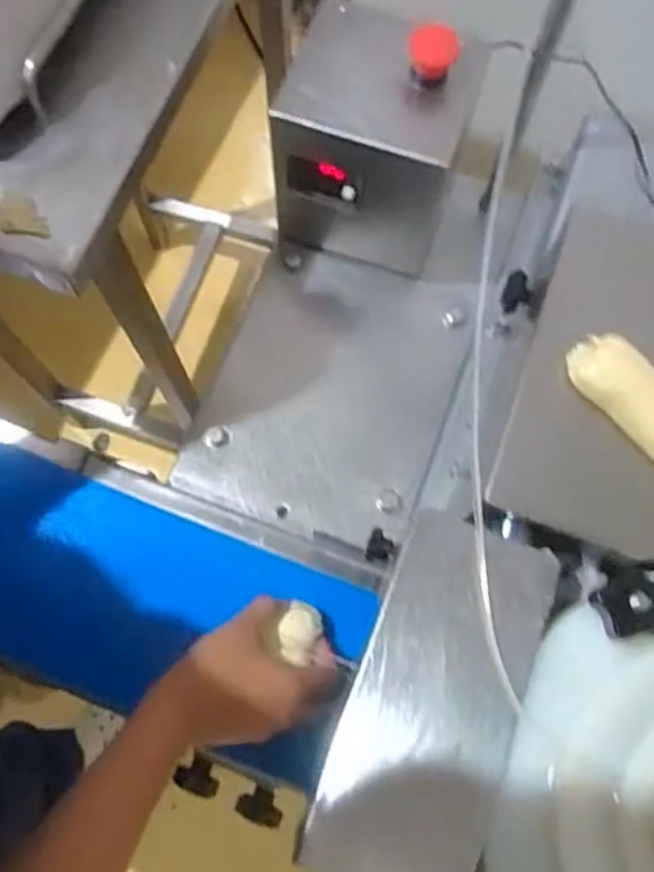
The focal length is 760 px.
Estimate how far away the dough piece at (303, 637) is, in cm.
56.7
